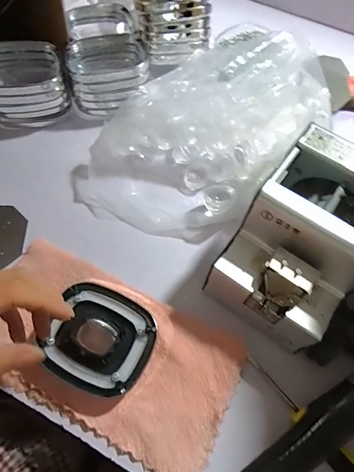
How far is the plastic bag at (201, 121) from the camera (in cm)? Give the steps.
Opposite edges: (291, 34), (127, 224)
Real size ~ 35.4 cm
Apparent size = sqrt((291 - 127)**2 + (224 - 34)**2) = 251 px
Focal length ~ 330 px
Distance from the camera = focal length * real size / apparent size = 330 * 35.4 / 251 = 46.5 cm
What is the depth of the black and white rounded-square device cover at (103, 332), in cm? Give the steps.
Opposite edges: (52, 321), (142, 370)
Real size ~ 10.8 cm
Apparent size = sqrt((142 - 52)**2 + (370 - 321)**2) = 102 px
Distance from the camera = focal length * real size / apparent size = 330 * 10.8 / 102 = 34.9 cm
